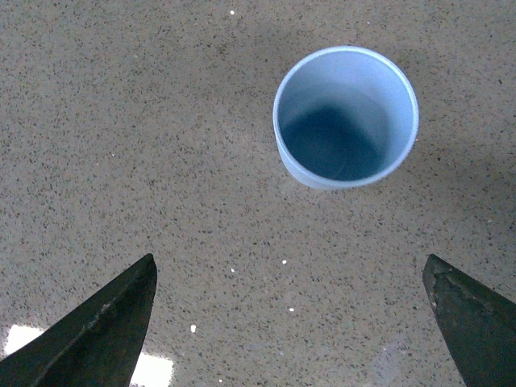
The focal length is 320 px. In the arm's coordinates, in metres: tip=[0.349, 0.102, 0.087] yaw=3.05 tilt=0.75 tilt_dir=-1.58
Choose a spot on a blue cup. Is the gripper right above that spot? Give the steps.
Blue cup: at (347, 112)
Going straight down, the gripper lands at: (280, 270)
Gap right in the picture: about 0.050 m
Gap up in the picture: about 0.117 m
Picture right, in the arm's axes = (cos(yaw), sin(yaw)) = (cos(3.05), sin(3.05)) = (-0.996, 0.091)
Picture up, in the arm's axes = (-sin(yaw), cos(yaw)) = (-0.091, -0.996)
Move = gap right * picture right + gap up * picture up = 0.050 * (-0.996, 0.091) + 0.117 * (-0.091, -0.996) = (-0.060, -0.112) m
Goal = tip + move = (0.349, 0.102) + (-0.060, -0.112) = (0.289, -0.010) m
Length of the move = sqrt((-0.060)^2 + (-0.112)^2) = 0.127 m
Lined up (within 0.02 m)? 0.127 >= 0.02, so no
